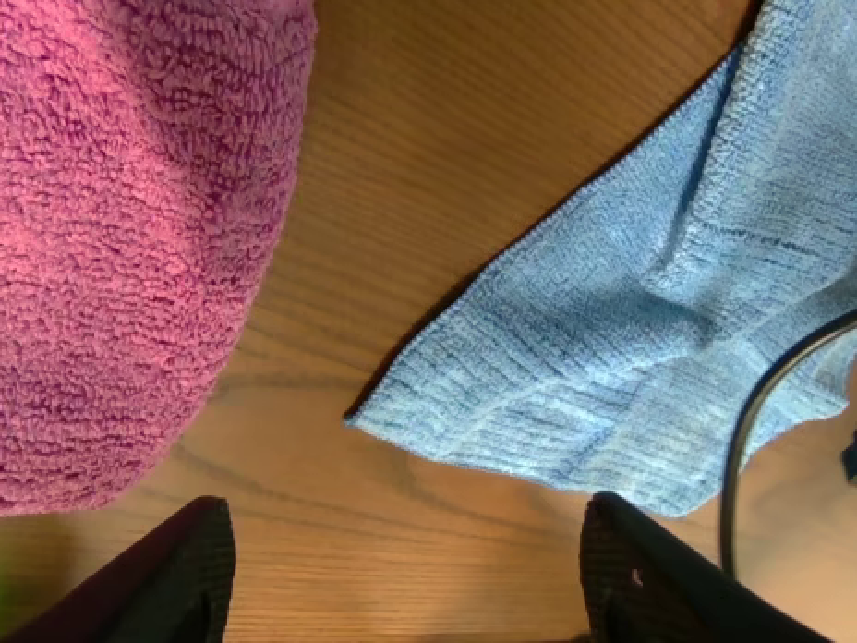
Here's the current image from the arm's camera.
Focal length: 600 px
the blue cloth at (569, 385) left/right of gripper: Right
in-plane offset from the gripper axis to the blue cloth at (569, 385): Right by 9 cm / down by 9 cm
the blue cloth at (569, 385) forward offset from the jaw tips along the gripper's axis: 18 cm
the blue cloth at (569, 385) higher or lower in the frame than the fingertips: Higher
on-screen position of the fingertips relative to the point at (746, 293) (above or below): Below
